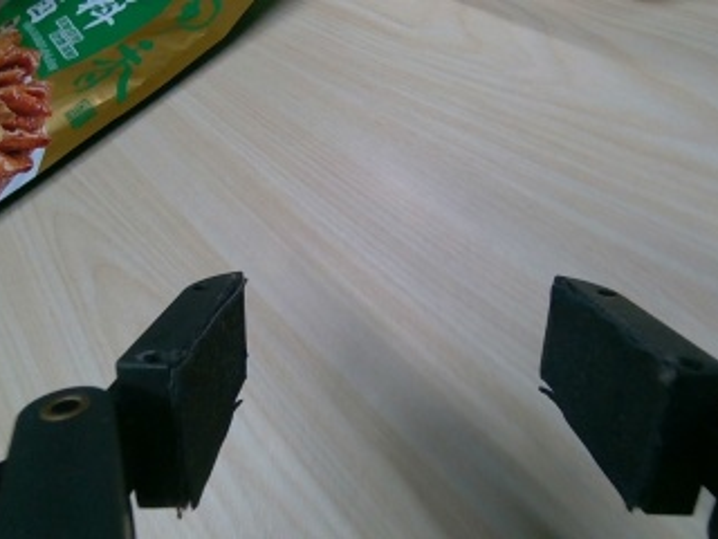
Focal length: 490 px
Tell me how far into the scene pixel <1, 178> sits, measured from the camera. I need it in centimetres. No need to be exact. Use a full sentence.
Answer: Pixel <1, 178> sits 22 cm from the camera.
Tell me how far into the scene pixel <514, 385> sits, measured from the camera. I need it in centimetres. No need to be exact. Use a full sentence.
Answer: Pixel <514, 385> sits 13 cm from the camera.
Tell me how far into the scene pixel <586, 225> sits, measured from the camera. I need it in centimetres. No need to be exact. Use a full sentence.
Answer: Pixel <586, 225> sits 15 cm from the camera.
Tell me how far into the scene pixel <535, 156> sits, measured from the camera. I need it in centimetres. No need to be exact. Use a full sentence.
Answer: Pixel <535, 156> sits 16 cm from the camera.
Tell me how far into the scene pixel <514, 425> sits, measured from the camera. I need it in centimetres. No need to be exact. Use a full sentence.
Answer: Pixel <514, 425> sits 13 cm from the camera.
